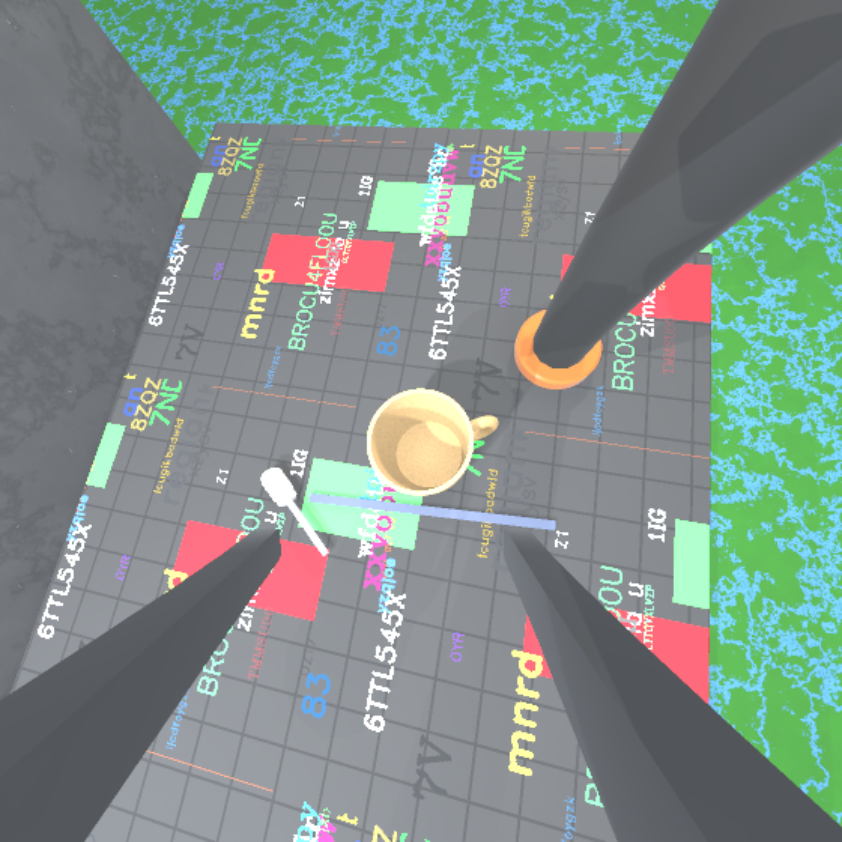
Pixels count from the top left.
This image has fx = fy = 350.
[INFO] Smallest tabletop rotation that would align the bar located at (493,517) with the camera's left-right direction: 6°
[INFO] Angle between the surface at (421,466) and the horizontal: 0°
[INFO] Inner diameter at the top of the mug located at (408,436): 0.082 m
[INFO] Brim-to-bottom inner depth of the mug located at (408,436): 0.091 m
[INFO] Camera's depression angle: 76°
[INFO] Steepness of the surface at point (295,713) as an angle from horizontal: 0°
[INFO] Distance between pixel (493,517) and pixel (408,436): 0.124 m
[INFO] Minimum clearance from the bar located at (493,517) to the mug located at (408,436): 0.016 m
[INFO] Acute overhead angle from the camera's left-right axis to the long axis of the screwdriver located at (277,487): 50°
